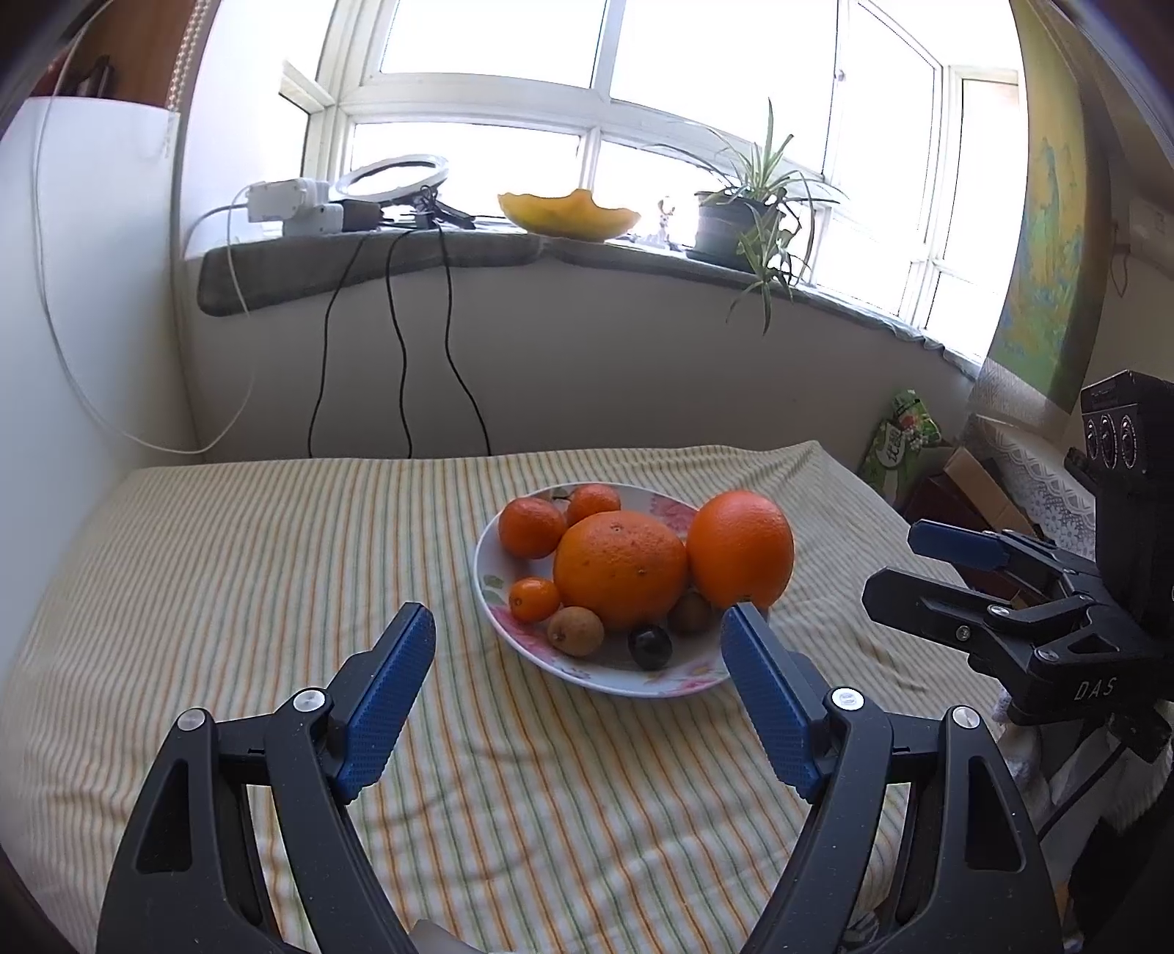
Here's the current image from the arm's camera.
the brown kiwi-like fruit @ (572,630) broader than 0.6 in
yes
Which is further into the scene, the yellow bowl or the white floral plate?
the yellow bowl
